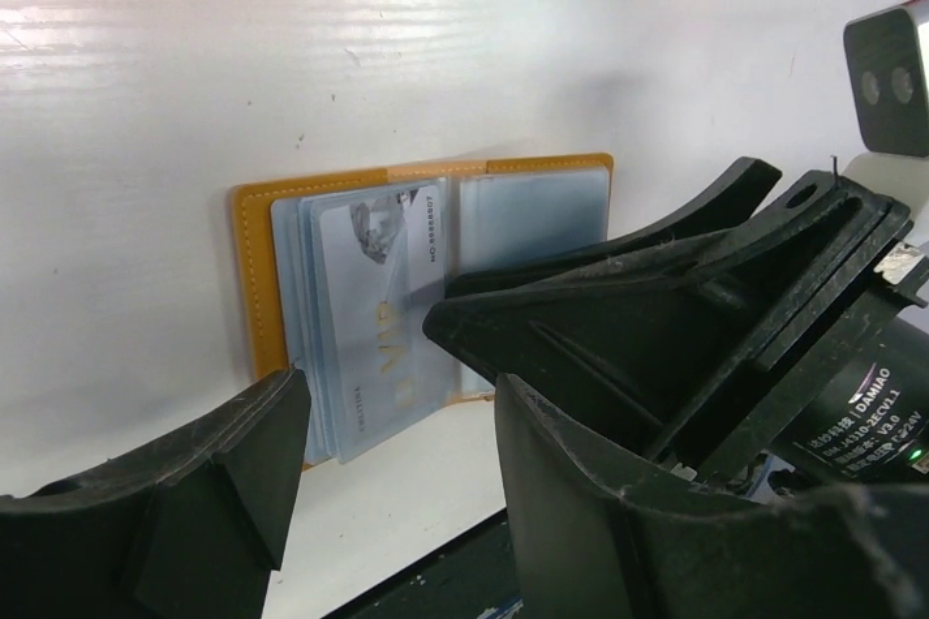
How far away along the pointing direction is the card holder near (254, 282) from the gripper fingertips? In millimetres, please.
About 41 mm
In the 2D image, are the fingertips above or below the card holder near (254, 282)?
Below
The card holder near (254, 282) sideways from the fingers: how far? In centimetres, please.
Left 5 cm
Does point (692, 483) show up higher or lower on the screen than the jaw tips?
Lower
